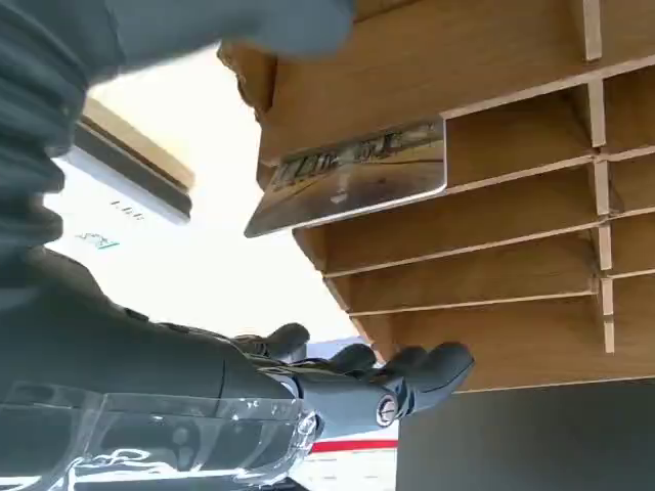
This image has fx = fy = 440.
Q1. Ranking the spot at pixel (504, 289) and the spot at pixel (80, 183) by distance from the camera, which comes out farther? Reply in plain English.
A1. The spot at pixel (80, 183) is more distant.

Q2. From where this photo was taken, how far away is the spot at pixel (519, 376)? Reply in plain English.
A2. That's 19.6 centimetres.

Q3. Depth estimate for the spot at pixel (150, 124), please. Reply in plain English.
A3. 25.2 centimetres.

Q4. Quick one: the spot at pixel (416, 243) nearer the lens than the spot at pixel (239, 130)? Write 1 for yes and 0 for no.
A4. 1

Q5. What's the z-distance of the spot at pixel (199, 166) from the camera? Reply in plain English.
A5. The depth is 28.7 centimetres.

